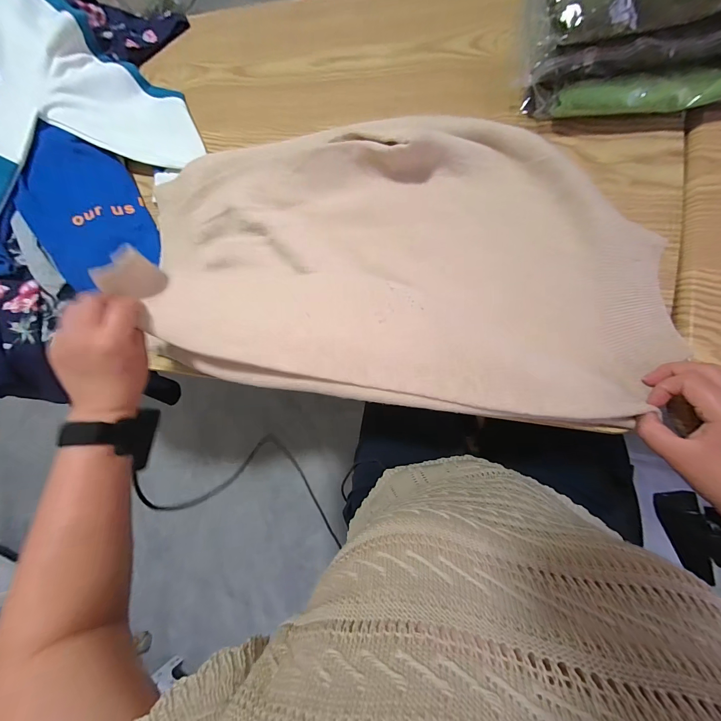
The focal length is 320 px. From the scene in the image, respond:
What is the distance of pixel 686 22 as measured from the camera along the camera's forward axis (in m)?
0.277

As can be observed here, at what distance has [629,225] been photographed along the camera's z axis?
0.316m

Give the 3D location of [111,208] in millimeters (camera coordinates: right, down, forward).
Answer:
(-363, -221, 464)

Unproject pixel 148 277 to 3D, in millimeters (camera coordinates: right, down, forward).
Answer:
(-236, -92, 354)

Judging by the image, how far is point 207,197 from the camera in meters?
0.424

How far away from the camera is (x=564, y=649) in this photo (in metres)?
0.155

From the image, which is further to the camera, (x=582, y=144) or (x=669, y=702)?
(x=582, y=144)

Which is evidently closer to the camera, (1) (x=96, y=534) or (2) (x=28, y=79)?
(1) (x=96, y=534)

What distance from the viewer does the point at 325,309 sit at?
13.92 inches

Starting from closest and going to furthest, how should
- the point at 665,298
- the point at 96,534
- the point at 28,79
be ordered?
the point at 96,534
the point at 665,298
the point at 28,79

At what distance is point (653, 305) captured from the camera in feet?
1.015

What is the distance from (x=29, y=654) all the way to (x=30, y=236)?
491mm

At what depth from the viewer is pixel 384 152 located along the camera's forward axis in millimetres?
360

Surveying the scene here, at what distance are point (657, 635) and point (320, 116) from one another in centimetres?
60.0

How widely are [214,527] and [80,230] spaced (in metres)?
1.024

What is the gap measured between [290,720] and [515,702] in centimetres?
9.9

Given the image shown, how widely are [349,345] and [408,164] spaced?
21.7 cm

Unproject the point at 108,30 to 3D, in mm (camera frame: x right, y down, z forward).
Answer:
(-407, -532, 515)

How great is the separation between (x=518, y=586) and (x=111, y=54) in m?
0.857

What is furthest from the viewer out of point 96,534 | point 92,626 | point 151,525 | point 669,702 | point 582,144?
point 151,525

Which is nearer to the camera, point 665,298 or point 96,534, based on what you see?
point 96,534

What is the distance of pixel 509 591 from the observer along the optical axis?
0.591ft

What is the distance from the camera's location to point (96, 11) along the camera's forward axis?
0.528 metres
